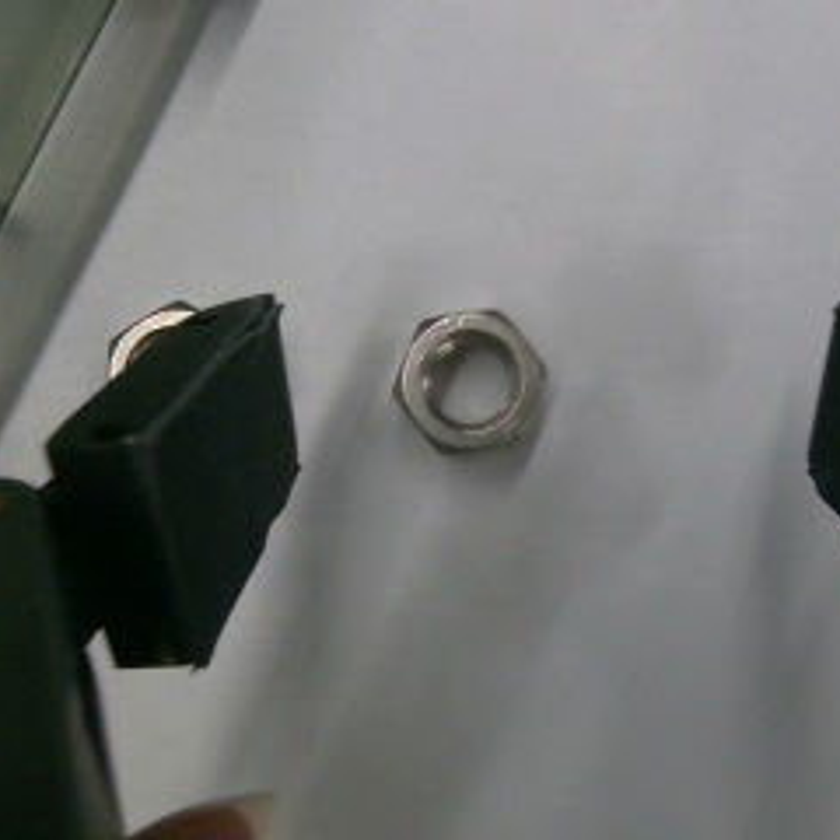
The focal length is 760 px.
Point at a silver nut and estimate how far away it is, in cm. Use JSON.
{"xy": [453, 334], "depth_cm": 11.3}
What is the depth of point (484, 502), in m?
0.124
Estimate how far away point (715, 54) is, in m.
0.127
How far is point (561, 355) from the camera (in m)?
0.125
